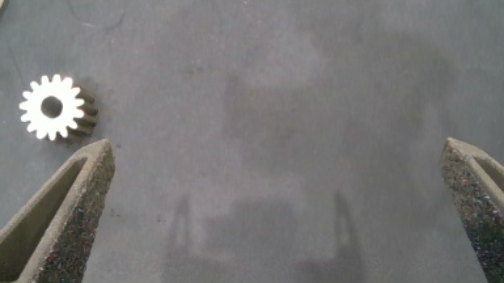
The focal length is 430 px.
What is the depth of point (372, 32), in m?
0.292
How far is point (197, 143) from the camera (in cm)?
29.2
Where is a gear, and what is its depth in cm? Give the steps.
Pixel: (58, 105)
Endpoints: (24, 110), (93, 103)
Size in the image = sqrt((93 - 24)^2 + (110 - 103)^2) = 69 px
Actual size: about 4.3 cm
Distance from the camera = focal length * actual size / size in the image = 430 * 4.3 / 69 = 26.8 cm
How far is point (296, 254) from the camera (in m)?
0.286
